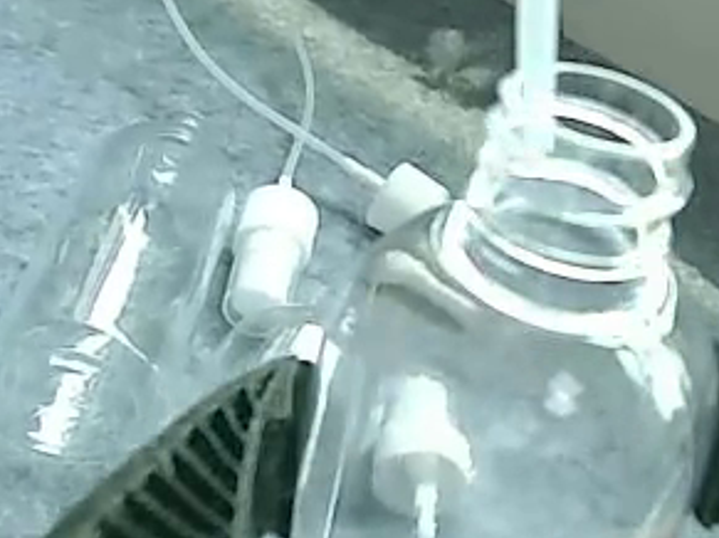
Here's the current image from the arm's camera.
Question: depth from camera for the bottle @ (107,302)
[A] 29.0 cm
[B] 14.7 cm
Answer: [A]

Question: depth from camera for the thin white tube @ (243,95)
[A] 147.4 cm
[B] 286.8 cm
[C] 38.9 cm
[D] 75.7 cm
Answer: [C]

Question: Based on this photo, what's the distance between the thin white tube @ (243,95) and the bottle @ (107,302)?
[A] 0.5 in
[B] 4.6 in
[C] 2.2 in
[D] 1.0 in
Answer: [B]

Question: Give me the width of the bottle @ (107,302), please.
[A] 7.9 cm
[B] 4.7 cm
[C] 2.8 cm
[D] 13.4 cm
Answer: [B]

